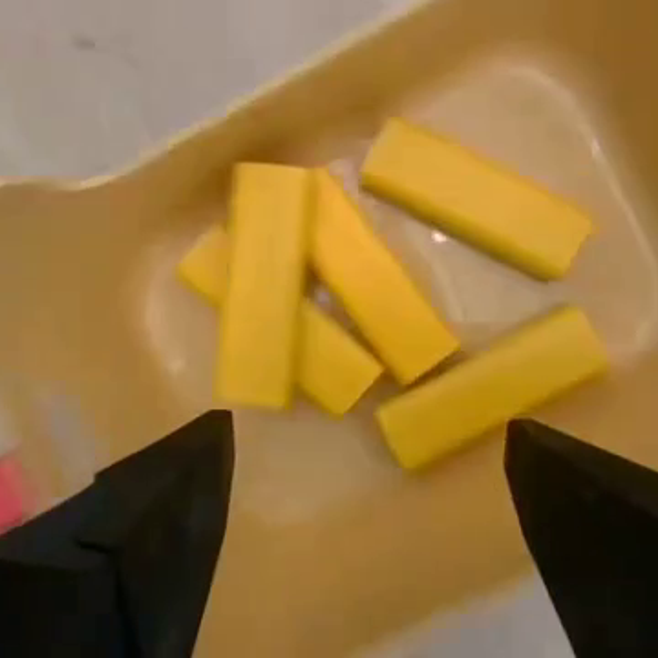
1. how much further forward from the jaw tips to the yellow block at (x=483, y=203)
Approx. 9.7 centimeters
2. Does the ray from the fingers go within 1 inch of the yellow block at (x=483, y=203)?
No
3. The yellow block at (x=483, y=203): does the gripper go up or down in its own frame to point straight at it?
Up
